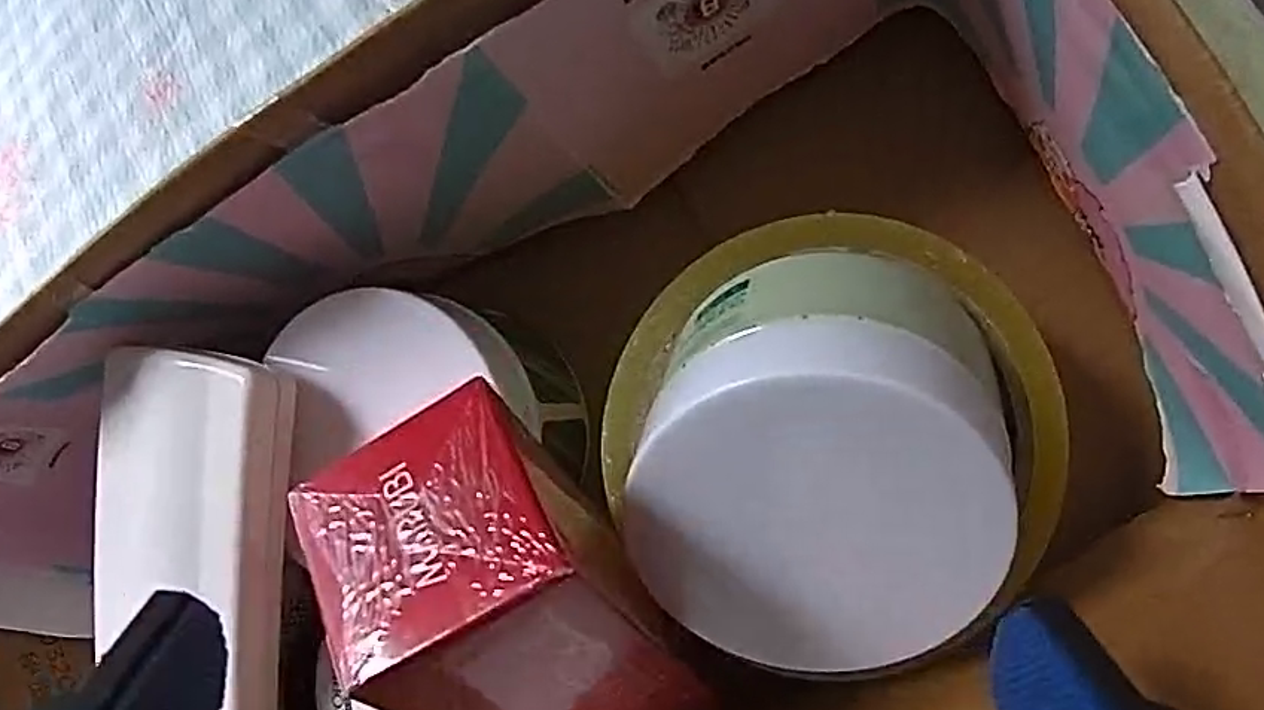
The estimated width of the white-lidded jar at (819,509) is 0.062 metres.
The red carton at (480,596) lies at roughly 0.135 metres from the camera.
